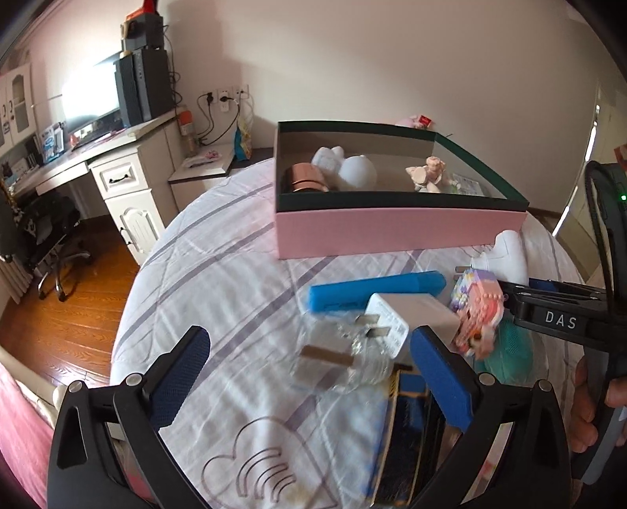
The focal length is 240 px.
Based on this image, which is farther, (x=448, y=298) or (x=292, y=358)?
(x=448, y=298)

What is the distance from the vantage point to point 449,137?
1.294m

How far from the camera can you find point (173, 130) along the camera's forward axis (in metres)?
0.939

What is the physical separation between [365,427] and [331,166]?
0.224 m

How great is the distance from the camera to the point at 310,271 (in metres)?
0.189

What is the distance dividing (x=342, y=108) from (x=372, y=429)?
55.16 inches

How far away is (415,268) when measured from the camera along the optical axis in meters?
0.195

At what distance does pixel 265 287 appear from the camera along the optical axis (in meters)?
0.174

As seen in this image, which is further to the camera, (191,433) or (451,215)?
(451,215)

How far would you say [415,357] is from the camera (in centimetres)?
9.7

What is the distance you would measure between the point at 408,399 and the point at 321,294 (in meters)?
0.082

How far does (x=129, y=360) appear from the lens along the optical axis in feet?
0.390

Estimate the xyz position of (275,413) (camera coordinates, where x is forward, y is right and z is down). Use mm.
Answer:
(109, -20, 85)

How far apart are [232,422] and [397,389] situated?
91 millimetres

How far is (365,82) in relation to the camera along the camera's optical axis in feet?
3.475

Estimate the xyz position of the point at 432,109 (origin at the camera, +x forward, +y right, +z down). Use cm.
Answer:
(116.5, 73.8, -89.3)

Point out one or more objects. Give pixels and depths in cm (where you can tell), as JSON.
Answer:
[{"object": "clear glass bottle", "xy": [341, 361]}, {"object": "desk", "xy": [117, 156], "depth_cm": 66.7}, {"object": "office chair", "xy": [54, 235]}, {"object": "pink block toy", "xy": [479, 314], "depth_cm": 11.8}, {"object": "white plug charger", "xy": [408, 314], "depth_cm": 12.3}, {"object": "rose-gold cylinder", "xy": [306, 178], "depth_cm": 20.3}]

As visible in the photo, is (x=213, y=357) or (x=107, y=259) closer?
(x=213, y=357)
